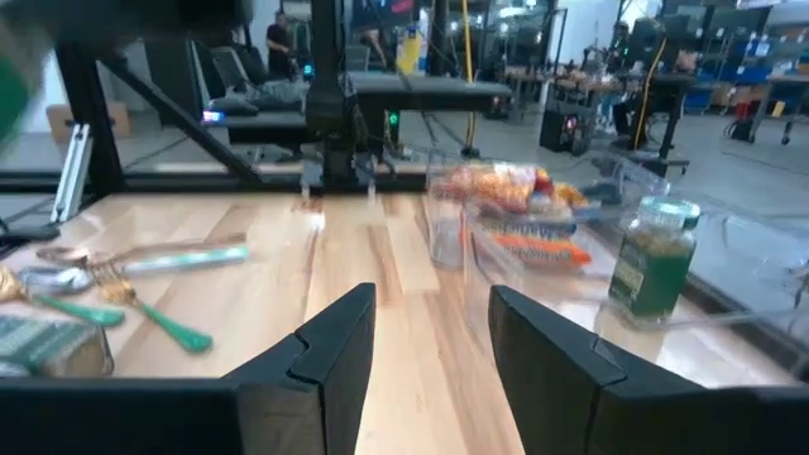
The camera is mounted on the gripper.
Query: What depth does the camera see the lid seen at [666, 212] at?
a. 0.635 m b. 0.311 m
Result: b.
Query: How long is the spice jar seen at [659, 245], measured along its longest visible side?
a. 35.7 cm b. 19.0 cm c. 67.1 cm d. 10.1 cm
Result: d.
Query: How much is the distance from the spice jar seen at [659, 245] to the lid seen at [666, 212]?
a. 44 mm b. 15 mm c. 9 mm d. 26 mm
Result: d.
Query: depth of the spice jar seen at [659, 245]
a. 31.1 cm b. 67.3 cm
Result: a.
